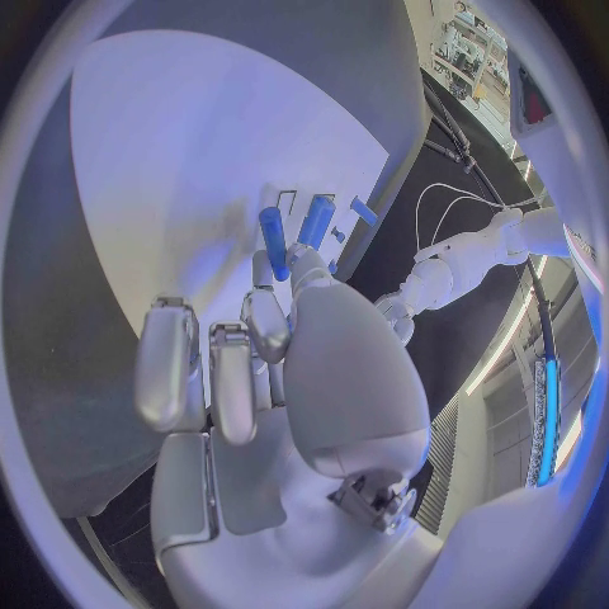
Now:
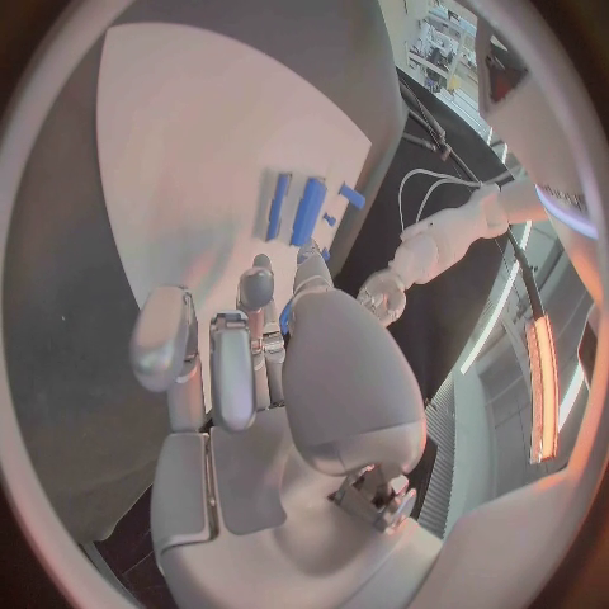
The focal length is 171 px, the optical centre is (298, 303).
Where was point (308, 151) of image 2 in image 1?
[313, 167]
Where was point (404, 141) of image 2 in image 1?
[425, 148]
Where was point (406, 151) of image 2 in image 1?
[427, 160]
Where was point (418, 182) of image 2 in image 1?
[437, 197]
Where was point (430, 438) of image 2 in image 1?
[428, 458]
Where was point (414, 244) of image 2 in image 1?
[428, 268]
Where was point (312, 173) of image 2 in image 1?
[320, 190]
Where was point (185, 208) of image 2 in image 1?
[164, 244]
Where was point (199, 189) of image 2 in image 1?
[178, 223]
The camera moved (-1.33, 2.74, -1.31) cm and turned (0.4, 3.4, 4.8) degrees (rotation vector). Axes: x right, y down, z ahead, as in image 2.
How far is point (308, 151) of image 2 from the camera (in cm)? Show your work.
Same point in image 1: (313, 167)
Lens distortion: too large to triangulate
Estimated depth: about 15.0 cm
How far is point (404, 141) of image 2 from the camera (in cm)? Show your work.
Same point in image 1: (425, 148)
Lens distortion: too large to triangulate
Estimated depth: about 50.7 cm
